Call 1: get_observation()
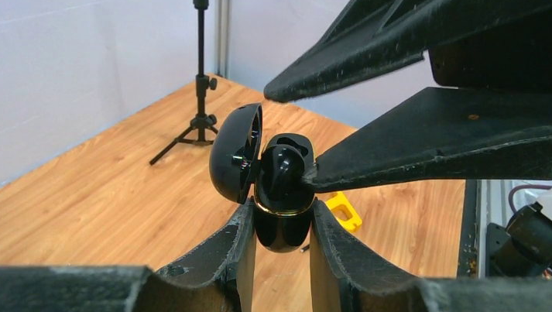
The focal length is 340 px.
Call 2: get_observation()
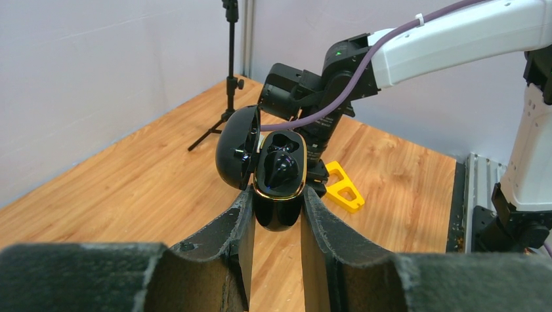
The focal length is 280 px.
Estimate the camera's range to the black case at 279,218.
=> Depth: 4.8 inches.
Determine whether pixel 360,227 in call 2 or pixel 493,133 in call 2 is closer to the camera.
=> It's pixel 360,227 in call 2.
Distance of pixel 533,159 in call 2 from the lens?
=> It's about 14.7 inches away.
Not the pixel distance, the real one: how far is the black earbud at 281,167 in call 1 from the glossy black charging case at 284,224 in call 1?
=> They're about 0.8 inches apart.
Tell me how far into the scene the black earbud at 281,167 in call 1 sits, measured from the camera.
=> Depth: 4.7 inches.
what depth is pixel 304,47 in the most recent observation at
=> The depth is 32.8 inches.
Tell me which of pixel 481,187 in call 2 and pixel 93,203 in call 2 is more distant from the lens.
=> That would be pixel 481,187 in call 2.
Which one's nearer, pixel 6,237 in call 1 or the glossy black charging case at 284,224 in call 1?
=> The glossy black charging case at 284,224 in call 1.
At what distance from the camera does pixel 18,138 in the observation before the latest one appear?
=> Looks like 21.6 inches.
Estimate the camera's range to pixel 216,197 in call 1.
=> About 23.1 inches.
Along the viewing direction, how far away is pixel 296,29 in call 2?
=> Maybe 32.1 inches.
